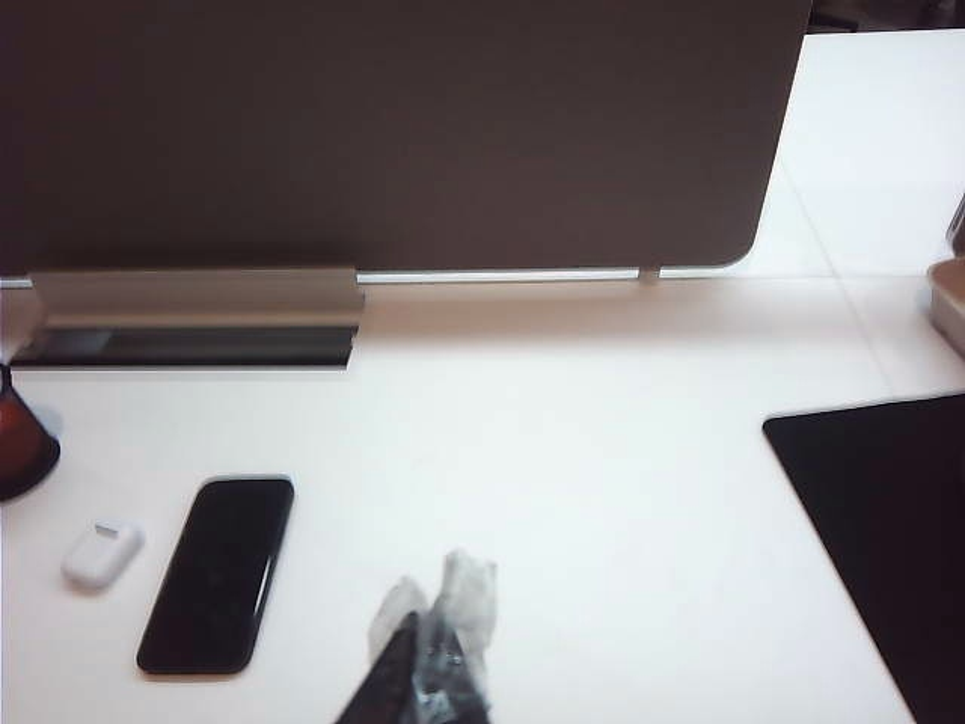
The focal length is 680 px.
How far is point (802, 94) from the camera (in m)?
1.120
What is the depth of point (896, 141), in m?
0.986
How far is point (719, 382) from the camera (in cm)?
66.6
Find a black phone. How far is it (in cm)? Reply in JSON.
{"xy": [220, 573], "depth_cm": 53.6}
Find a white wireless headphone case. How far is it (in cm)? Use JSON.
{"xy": [101, 554], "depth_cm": 55.0}
